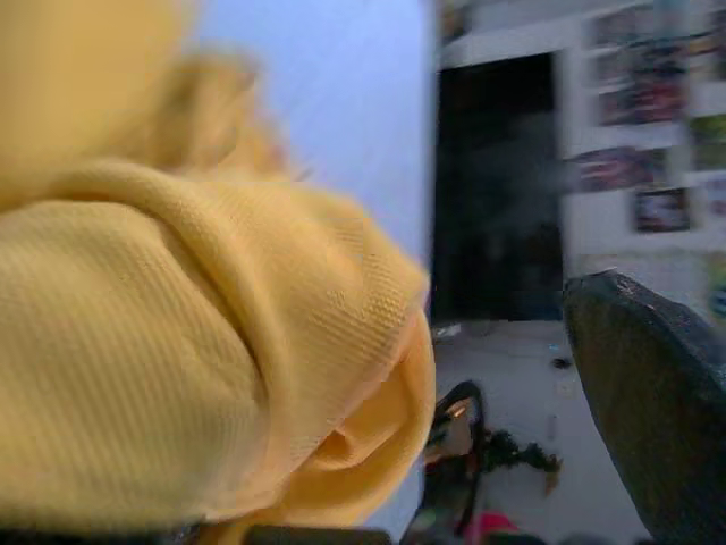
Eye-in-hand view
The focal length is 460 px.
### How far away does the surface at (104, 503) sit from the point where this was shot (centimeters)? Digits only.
7

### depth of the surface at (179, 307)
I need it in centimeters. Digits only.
6

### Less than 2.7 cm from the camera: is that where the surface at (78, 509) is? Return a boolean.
false

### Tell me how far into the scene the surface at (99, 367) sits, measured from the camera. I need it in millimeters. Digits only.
64

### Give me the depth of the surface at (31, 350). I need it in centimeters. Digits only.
6

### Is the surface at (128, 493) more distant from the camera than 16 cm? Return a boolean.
false

